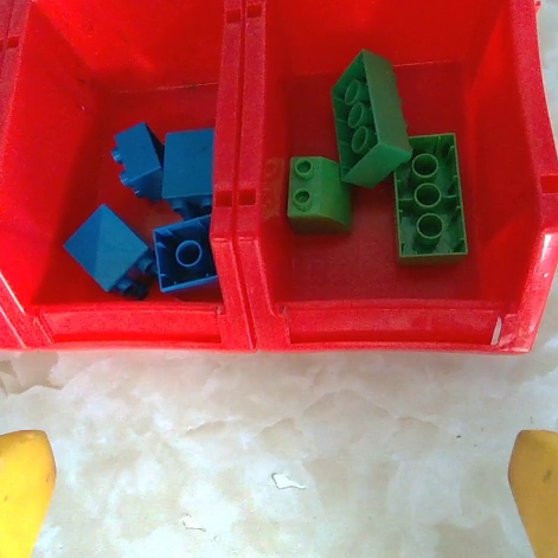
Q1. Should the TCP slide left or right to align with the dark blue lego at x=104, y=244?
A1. left

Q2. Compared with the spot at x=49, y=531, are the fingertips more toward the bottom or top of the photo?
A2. top

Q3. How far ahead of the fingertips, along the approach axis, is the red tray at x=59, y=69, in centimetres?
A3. 21

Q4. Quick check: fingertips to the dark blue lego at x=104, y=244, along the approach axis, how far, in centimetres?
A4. 16

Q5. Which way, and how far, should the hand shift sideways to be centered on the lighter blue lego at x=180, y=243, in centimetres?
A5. 5 to the left

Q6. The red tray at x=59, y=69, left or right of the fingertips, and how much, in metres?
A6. 0.12 to the left

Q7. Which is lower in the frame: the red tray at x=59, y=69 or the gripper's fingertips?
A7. the gripper's fingertips

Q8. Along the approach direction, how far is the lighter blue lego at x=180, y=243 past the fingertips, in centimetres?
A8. 15

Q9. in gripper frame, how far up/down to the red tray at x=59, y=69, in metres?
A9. 0.07 up

